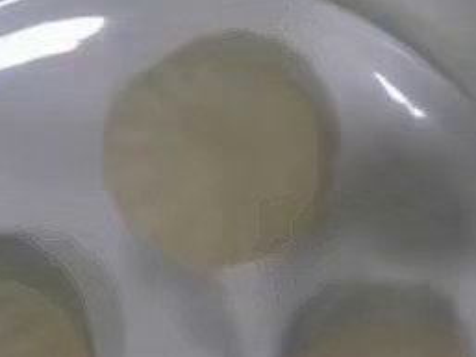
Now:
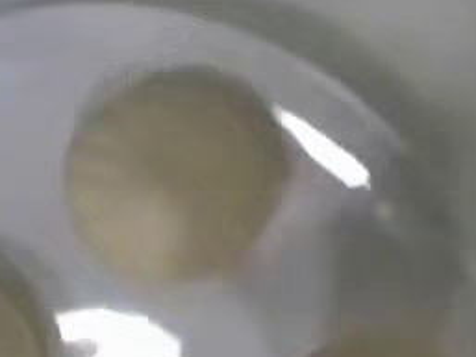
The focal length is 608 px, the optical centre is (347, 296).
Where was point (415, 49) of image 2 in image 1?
out of view
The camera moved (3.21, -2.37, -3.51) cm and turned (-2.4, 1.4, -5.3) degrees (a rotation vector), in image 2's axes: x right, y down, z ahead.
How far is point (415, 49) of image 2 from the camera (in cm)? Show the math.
In image 1: out of view, so can't triangulate
Estimated depth ≈ 30.6 cm
